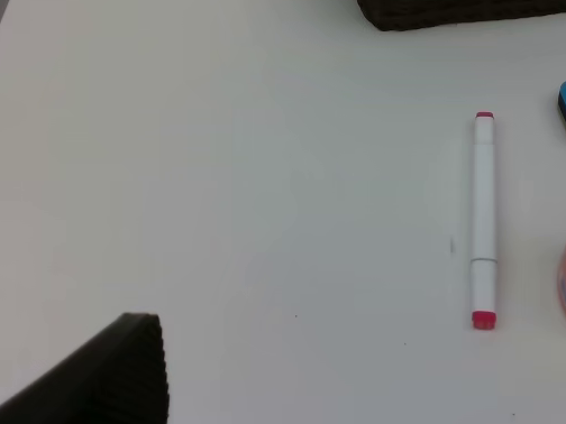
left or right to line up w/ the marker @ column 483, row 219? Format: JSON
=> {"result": "right"}
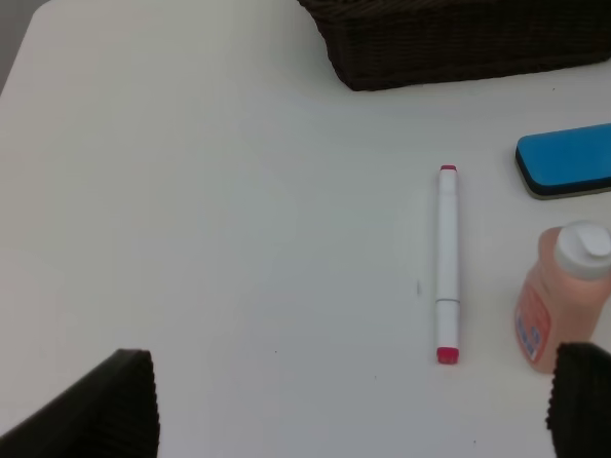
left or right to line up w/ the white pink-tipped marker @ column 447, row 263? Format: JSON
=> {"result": "right"}
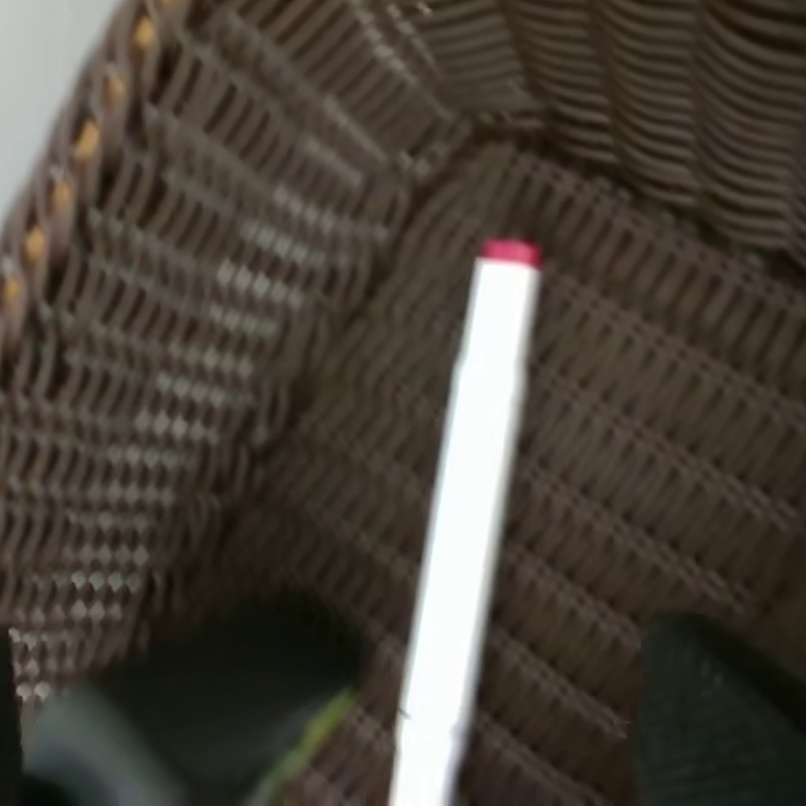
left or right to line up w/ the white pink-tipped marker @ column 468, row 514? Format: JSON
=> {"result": "right"}
